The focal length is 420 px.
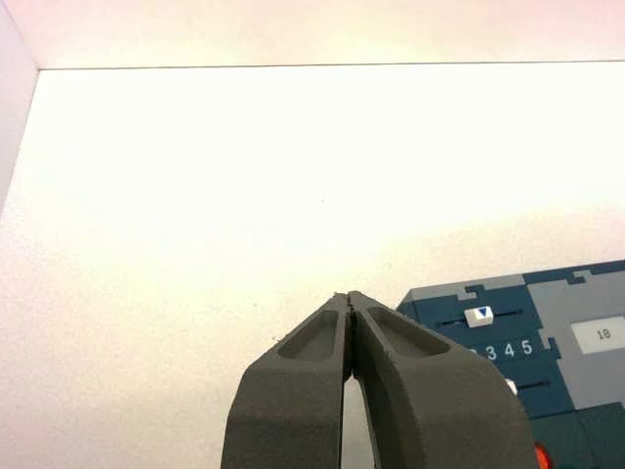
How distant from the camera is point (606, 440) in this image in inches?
11.64

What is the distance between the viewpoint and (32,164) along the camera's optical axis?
48.4cm

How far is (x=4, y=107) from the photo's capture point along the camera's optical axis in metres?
0.476

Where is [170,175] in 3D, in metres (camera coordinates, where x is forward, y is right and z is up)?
(0.487, -0.162, 0.068)

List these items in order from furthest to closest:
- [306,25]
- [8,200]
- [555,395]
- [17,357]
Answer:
[306,25], [8,200], [17,357], [555,395]

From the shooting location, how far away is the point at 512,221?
0.481 metres

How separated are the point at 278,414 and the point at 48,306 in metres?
0.422

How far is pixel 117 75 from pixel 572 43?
62.9 cm

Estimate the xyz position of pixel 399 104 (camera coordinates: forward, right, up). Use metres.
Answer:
(0.556, 0.115, 0.172)

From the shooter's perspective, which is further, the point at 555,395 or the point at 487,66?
the point at 487,66

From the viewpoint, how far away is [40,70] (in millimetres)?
552

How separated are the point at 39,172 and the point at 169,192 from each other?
15.0cm

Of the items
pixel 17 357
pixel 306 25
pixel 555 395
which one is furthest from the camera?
pixel 306 25

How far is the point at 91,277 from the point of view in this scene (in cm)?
42.5

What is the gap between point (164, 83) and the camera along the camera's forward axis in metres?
0.552

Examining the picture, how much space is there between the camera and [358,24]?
542 mm

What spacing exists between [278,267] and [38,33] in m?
0.412

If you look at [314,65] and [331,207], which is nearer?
[331,207]

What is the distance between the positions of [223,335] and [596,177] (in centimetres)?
48.4

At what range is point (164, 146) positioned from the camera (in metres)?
0.505

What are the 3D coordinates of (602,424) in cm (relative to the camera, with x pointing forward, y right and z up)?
(30.0, 21.1, -13.9)

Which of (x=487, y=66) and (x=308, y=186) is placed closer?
(x=308, y=186)

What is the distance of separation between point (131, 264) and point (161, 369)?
114 mm
